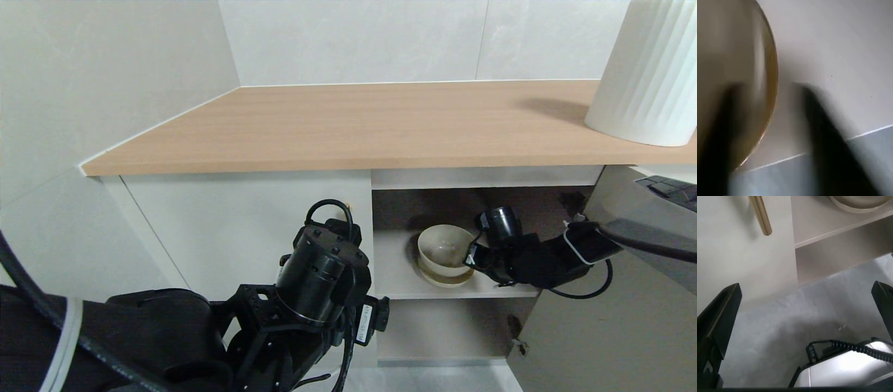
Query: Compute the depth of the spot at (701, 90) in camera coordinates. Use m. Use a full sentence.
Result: Seen from the camera, the spot at (701, 90) lies at a depth of 0.164 m.
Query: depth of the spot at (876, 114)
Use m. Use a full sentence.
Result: In camera coordinates, the spot at (876, 114) has a depth of 0.170 m.
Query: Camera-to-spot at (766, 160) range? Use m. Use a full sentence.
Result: By my estimate, the spot at (766, 160) is 0.180 m from the camera.
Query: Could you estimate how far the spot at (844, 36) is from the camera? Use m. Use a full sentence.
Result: Measured from the camera, the spot at (844, 36) is 0.173 m away.
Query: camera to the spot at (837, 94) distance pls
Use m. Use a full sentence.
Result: The spot at (837, 94) sits 0.174 m from the camera.
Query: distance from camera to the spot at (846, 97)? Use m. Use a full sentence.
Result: From the lens, the spot at (846, 97) is about 0.173 m away.
